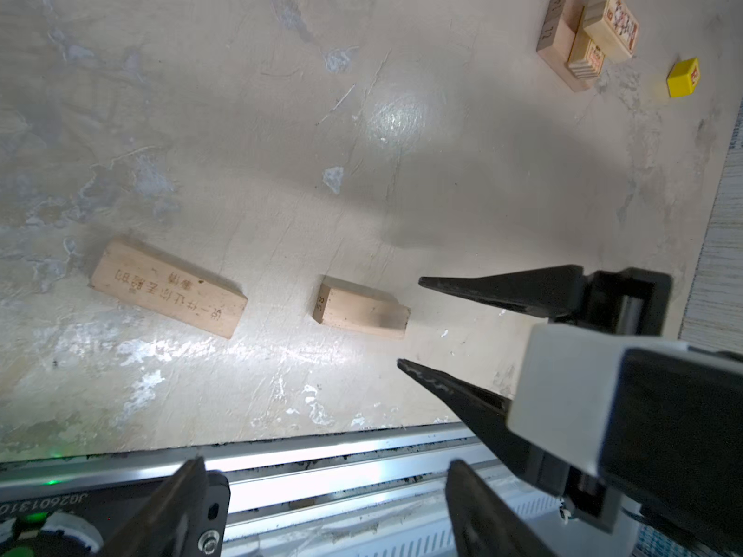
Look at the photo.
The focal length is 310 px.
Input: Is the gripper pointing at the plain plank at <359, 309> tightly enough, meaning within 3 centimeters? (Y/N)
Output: N
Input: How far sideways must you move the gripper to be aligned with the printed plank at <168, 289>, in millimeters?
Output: 82 millimeters to the left
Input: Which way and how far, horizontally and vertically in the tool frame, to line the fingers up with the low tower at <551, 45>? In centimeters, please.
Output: 20 centimeters to the right, 13 centimeters up
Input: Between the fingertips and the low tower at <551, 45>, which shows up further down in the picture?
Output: the fingertips
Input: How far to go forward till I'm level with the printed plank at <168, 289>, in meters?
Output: 0.08 meters
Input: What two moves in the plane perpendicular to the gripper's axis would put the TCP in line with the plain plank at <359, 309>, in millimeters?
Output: 25 millimeters to the right, 36 millimeters down
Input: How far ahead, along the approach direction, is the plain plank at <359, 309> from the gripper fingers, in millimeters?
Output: 125 millimeters
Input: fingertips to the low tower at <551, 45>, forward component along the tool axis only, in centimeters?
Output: 27 centimeters
